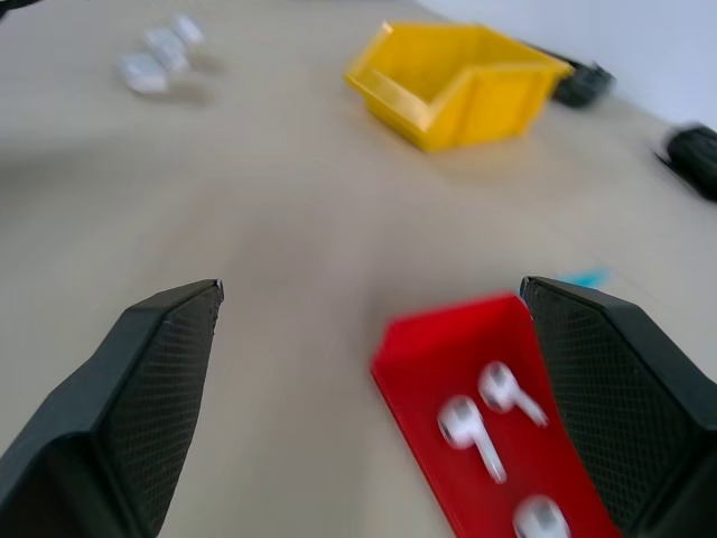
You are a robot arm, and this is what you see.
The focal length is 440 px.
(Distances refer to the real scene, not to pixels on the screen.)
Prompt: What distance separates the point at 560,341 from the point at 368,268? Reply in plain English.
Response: Straight-line distance, the point at 560,341 to the point at 368,268: 19.1 centimeters.

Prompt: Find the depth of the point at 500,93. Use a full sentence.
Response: Measured from the camera, the point at 500,93 is 40.5 centimeters away.

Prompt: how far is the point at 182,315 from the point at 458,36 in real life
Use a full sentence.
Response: From the point at 458,36 to the point at 182,315 it is 51.5 centimeters.

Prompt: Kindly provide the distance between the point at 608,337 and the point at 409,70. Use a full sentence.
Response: The estimated distance from the point at 409,70 to the point at 608,337 is 46.3 centimeters.

